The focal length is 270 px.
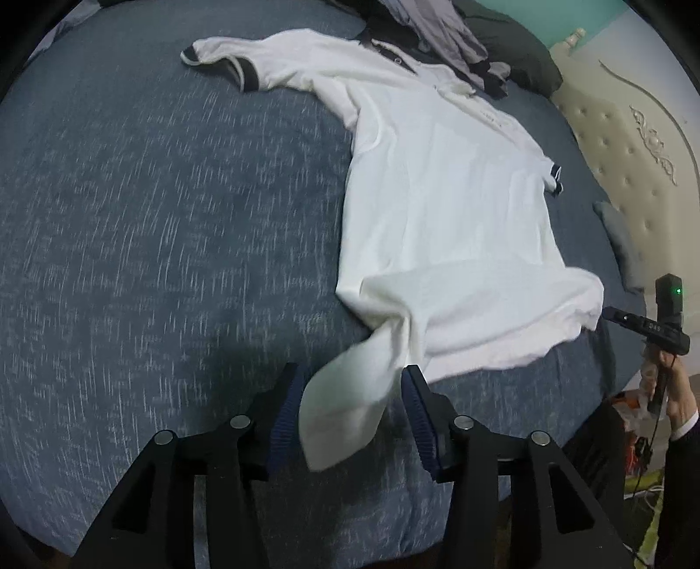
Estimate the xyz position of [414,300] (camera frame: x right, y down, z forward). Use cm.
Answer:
(3.9, 0.2, 16.5)

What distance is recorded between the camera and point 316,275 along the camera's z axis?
18.3 centimetres

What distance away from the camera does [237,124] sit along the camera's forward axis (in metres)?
0.184

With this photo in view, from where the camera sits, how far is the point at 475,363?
7.85 inches

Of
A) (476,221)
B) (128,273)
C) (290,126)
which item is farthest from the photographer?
(476,221)

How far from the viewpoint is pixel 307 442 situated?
0.139 metres

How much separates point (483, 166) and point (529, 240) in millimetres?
116

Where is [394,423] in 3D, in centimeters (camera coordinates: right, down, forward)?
(2.9, 8.4, 16.4)

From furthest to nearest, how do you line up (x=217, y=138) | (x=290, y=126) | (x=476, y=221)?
(x=476, y=221)
(x=290, y=126)
(x=217, y=138)

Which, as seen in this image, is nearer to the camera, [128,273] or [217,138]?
[128,273]

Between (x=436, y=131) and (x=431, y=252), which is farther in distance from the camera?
(x=436, y=131)

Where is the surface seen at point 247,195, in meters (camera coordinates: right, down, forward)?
(-0.076, -0.075, 0.178)

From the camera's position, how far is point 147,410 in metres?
0.111

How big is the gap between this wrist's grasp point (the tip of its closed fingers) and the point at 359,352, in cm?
2.5

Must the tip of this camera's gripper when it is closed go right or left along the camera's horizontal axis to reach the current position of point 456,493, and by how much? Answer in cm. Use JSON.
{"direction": "right", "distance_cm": 2.6}

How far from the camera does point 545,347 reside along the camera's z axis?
0.244 m

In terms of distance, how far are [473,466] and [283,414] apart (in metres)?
0.061

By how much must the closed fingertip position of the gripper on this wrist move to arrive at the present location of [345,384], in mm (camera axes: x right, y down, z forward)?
(-3, 15, 17)

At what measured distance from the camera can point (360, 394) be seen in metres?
0.145

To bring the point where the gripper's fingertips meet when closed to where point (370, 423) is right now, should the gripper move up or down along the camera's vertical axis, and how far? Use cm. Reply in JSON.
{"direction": "down", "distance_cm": 3.9}

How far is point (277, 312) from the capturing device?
0.539ft

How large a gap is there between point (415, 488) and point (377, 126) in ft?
1.036

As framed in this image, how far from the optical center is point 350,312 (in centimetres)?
18.4

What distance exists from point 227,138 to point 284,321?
161 millimetres

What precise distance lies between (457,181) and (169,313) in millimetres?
293

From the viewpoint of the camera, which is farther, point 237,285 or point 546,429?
point 546,429

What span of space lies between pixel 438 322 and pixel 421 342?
0.026 m
